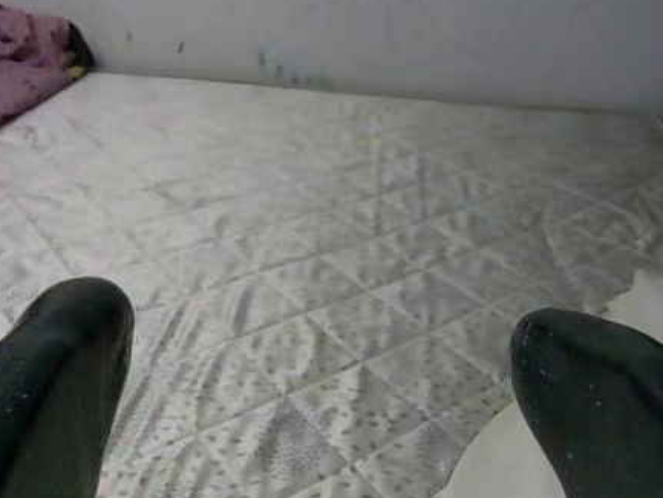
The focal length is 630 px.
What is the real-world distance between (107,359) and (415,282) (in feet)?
2.246

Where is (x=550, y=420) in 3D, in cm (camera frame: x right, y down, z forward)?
(3.2, 2.5, 9.3)

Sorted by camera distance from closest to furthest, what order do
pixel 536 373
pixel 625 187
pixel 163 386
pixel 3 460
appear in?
pixel 3 460
pixel 536 373
pixel 163 386
pixel 625 187

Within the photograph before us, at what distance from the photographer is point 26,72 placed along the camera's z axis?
124.0 centimetres

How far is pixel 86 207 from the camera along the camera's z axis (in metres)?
0.867

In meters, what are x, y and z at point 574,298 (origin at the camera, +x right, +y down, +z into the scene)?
(0.285, 0.058, 0.757)

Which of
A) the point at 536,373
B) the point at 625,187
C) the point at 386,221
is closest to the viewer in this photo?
the point at 536,373

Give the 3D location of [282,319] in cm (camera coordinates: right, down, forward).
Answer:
(-5.4, 7.7, 67.9)

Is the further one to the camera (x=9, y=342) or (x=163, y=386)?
(x=163, y=386)

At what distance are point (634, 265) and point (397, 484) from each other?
1.617ft

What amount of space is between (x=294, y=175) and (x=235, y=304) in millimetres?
346

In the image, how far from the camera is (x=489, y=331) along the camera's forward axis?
689 millimetres

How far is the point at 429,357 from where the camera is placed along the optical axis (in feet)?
2.116

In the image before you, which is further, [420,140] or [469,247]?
[420,140]

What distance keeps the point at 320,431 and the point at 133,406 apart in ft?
0.562

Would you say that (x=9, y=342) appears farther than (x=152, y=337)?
No

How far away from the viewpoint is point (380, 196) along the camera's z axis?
0.945 meters

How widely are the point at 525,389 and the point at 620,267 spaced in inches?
31.37

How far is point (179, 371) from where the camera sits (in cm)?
59.8

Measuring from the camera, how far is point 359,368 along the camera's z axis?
0.622 meters

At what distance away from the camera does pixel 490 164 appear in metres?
1.065

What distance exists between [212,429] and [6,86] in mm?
947

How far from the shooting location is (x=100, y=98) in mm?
1237
